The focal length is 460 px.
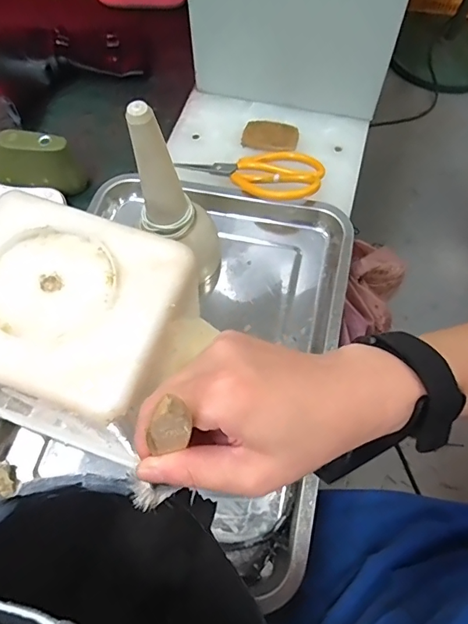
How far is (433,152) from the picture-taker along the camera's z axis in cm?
169.8

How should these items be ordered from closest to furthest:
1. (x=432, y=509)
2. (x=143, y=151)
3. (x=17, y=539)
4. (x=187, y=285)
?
(x=17, y=539), (x=187, y=285), (x=143, y=151), (x=432, y=509)

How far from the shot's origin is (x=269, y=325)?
46.5 cm

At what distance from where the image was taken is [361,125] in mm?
603

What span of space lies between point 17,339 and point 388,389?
212mm

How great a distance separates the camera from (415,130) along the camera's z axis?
1.670 metres

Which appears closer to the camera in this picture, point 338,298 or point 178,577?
point 178,577

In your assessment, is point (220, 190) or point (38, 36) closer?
point (220, 190)

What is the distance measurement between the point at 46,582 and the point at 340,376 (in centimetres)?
17.7

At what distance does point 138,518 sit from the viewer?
10.66 inches

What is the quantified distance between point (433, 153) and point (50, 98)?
4.731 ft

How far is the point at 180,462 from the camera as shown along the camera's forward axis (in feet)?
0.679

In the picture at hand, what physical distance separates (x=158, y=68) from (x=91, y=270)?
53.4cm

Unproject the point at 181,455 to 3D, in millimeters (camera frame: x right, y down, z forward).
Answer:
(-23, 65, 208)

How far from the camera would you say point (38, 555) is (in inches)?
9.16

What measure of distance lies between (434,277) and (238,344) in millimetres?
1372

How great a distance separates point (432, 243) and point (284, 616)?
130.7 centimetres

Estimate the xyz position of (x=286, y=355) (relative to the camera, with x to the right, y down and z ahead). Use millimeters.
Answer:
(26, 22, 226)

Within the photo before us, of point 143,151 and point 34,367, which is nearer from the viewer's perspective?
point 34,367

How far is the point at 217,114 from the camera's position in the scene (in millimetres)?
608

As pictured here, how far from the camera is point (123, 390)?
267mm

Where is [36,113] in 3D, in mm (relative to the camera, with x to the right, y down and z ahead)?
(-301, -302, 704)

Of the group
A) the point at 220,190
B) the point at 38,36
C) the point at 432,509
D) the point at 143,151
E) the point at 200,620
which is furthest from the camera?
the point at 38,36
